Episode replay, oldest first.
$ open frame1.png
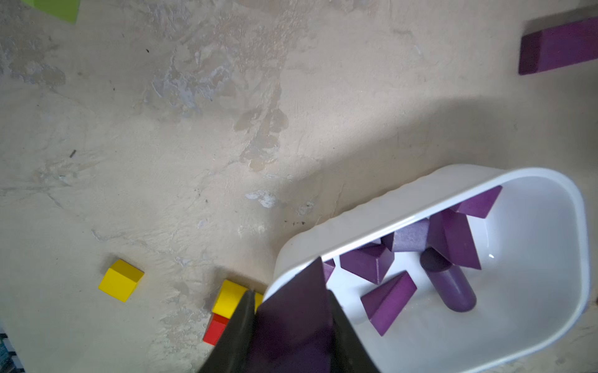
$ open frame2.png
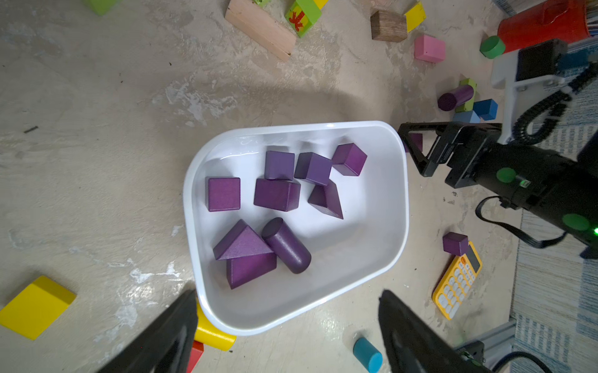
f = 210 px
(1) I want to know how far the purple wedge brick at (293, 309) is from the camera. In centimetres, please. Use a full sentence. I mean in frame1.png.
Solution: The range from the camera to the purple wedge brick at (293, 309) is 7.5 cm.
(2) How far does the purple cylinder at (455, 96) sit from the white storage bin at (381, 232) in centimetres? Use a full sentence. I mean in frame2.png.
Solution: The vector from the white storage bin at (381, 232) to the purple cylinder at (455, 96) has a length of 26.4 cm.
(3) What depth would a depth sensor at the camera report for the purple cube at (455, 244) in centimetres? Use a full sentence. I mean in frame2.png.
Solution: The camera's distance to the purple cube at (455, 244) comes out to 39.3 cm.
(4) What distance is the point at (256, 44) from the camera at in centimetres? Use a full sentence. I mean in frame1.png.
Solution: Seen from the camera, the point at (256, 44) lies at a depth of 17.1 cm.
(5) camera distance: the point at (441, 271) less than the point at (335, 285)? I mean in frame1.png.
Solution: Yep.
